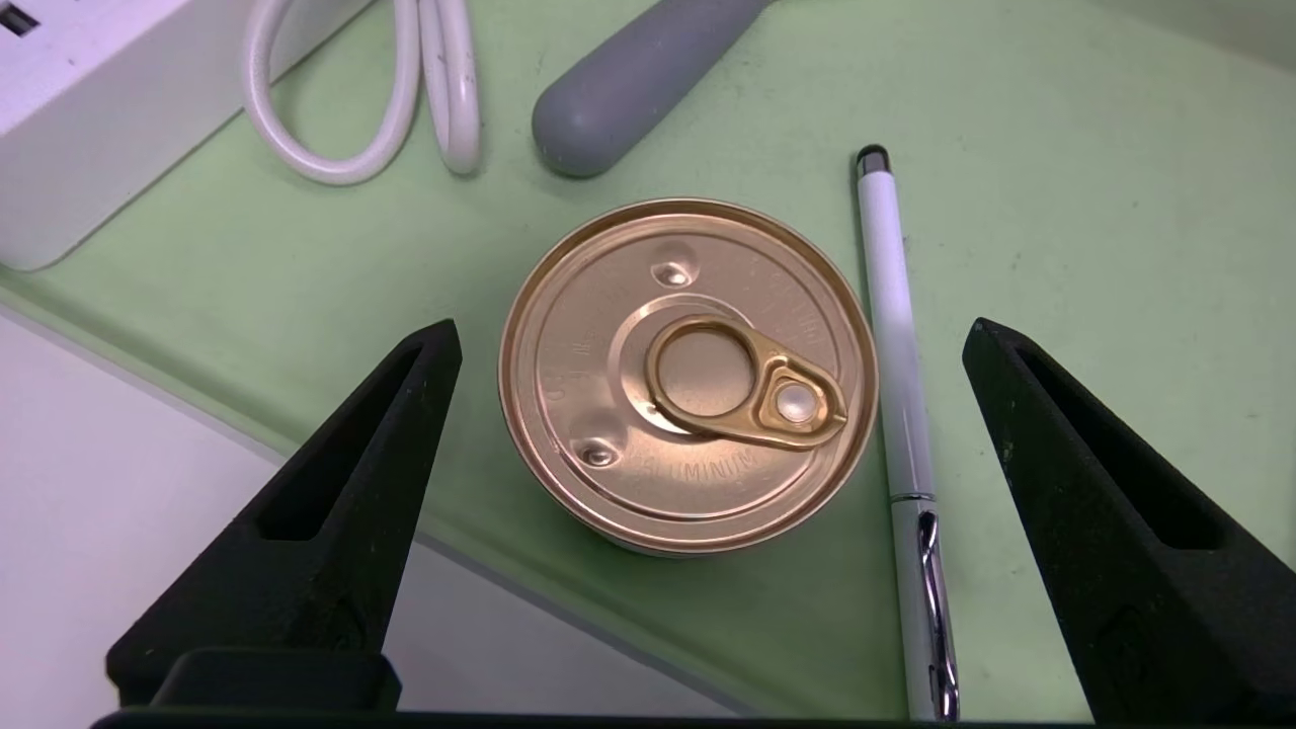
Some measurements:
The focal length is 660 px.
Input: If the gold-lidded food can at [691, 357] got shoved toward the pen at [915, 524], would it move to the right from the camera's view?
[A] yes
[B] no
Output: [A] yes
Input: Reading the picture downward from its upper edge, which comes last, the pen at [915, 524] or the gold-lidded food can at [691, 357]?
[A] the pen
[B] the gold-lidded food can
Output: [A] the pen
Input: After spinning the image a half circle, would the pen at [915, 524] lie left or right of centre?
[A] left
[B] right
Output: [A] left
